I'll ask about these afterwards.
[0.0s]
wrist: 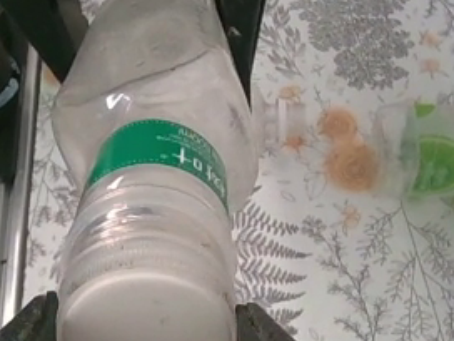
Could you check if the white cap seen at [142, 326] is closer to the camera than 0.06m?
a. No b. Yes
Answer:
a
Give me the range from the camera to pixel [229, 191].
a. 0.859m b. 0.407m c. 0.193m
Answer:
c
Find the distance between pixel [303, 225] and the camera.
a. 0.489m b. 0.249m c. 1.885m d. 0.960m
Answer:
a
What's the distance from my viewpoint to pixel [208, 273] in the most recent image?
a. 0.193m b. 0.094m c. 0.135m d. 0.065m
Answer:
c
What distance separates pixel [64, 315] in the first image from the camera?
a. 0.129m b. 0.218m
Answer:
a
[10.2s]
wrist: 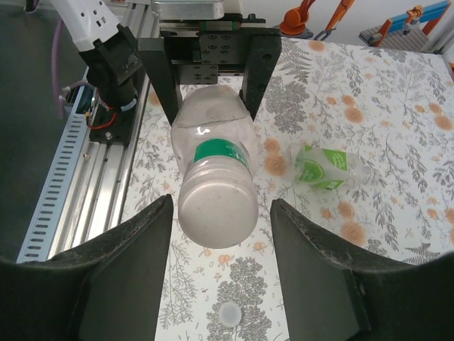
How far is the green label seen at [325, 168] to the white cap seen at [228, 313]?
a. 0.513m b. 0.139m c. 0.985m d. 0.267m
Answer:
d
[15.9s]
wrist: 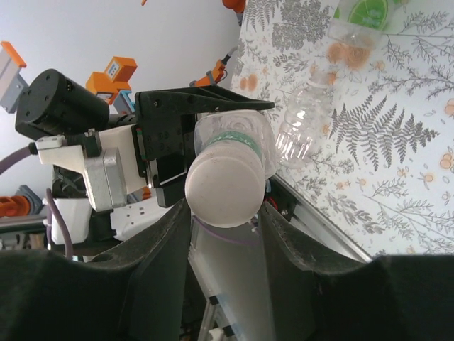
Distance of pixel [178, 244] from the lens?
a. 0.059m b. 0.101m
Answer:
b
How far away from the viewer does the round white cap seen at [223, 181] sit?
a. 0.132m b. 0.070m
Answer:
a
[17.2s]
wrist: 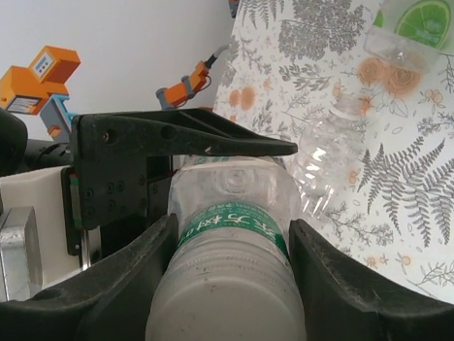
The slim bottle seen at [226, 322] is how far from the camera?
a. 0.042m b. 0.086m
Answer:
b
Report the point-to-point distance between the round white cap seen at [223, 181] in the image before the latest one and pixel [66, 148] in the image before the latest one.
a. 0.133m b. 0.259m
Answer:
a
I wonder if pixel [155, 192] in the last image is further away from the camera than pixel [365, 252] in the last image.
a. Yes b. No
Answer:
b
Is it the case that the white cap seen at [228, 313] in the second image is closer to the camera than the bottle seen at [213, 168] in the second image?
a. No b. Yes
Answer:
a
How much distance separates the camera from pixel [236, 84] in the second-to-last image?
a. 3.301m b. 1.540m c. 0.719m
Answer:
c
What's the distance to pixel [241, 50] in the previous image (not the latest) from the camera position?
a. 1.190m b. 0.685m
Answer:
b
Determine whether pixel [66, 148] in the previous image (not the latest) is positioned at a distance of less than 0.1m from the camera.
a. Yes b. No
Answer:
b
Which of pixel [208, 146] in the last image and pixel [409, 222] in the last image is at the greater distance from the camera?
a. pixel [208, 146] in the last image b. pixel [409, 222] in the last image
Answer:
b
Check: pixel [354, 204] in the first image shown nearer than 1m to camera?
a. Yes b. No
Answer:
a
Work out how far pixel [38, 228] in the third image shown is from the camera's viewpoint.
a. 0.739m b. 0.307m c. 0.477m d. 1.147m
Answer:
a
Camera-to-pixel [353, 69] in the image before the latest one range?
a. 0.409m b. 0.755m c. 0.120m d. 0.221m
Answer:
a
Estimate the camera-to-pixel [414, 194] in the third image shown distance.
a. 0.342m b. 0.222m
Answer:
a
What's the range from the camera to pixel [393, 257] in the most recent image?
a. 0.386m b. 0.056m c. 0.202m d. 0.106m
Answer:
a
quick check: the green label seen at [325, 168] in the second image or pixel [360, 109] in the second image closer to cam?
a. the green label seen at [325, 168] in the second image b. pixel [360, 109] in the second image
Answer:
a
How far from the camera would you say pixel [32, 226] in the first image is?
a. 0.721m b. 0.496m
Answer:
b
